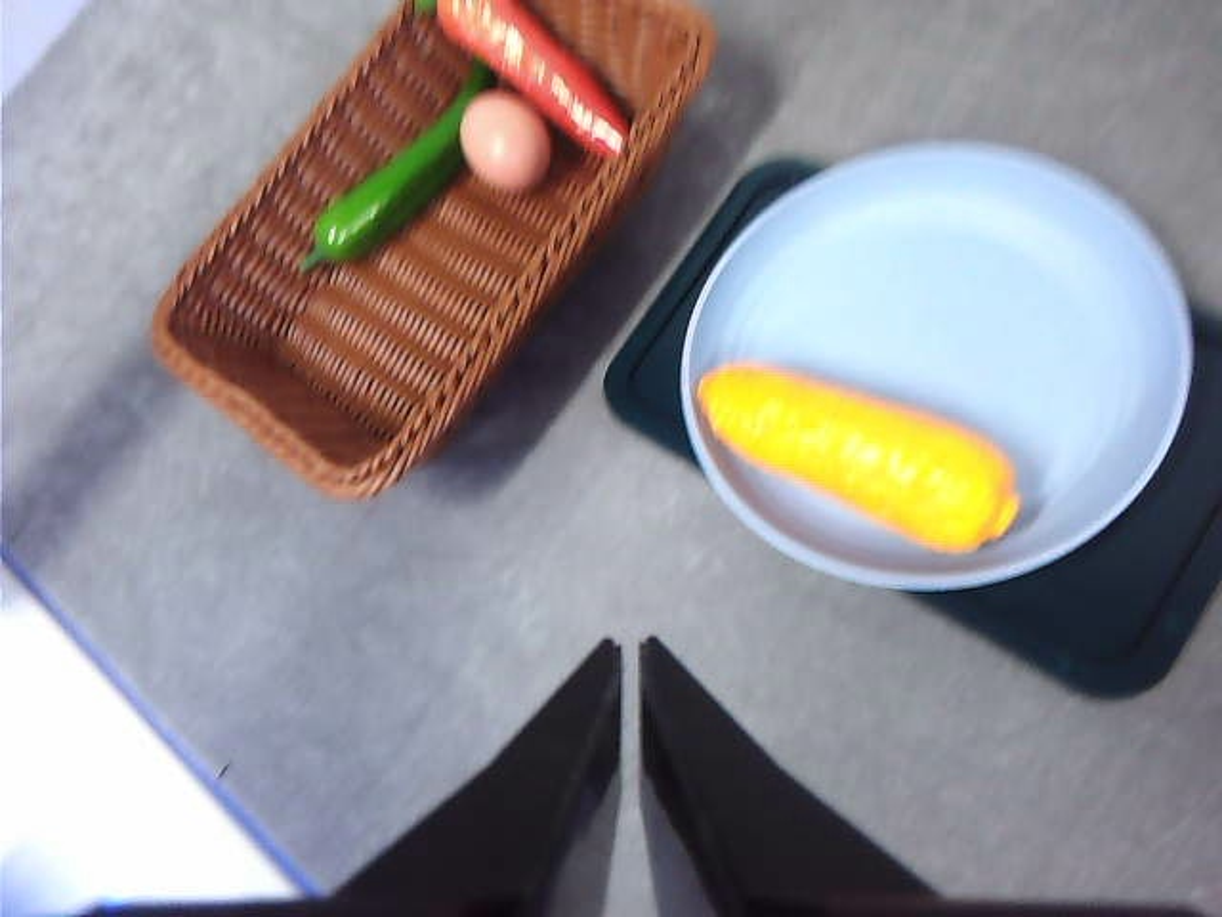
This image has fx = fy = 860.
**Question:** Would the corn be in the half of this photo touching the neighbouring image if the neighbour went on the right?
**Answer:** yes

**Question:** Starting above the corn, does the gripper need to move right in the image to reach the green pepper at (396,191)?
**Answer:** no

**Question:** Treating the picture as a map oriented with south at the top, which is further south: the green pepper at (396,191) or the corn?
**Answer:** the green pepper

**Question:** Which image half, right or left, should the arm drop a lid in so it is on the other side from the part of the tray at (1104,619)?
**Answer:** left

